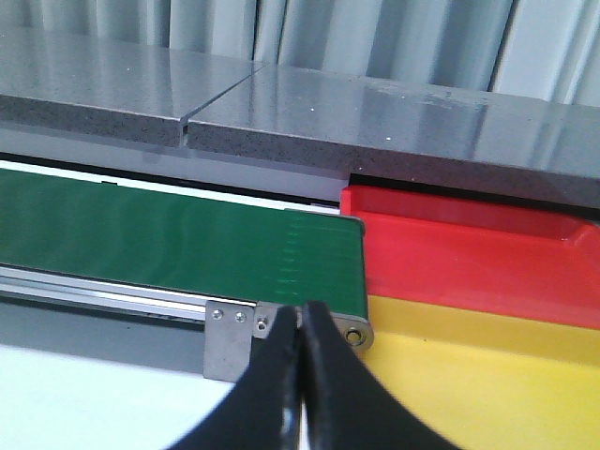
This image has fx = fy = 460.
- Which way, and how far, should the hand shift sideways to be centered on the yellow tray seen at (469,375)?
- Looks like 13.1 centimetres to the right.
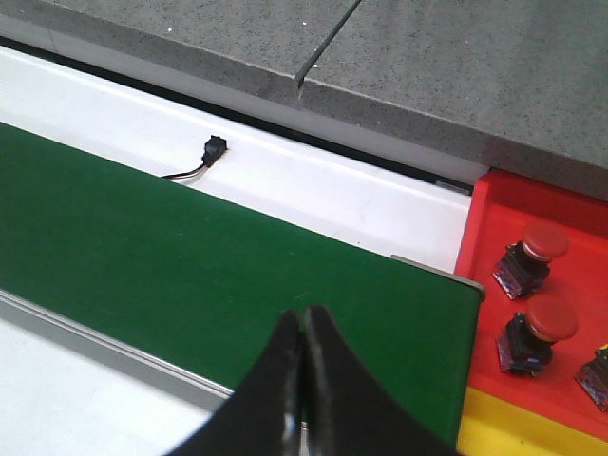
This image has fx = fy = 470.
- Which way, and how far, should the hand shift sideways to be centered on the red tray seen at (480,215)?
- Looks like 17.4 centimetres to the right.
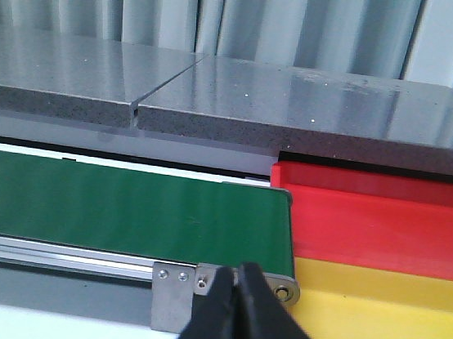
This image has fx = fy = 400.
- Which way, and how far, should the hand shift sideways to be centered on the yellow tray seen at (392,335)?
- Looks like 13.5 centimetres to the right.
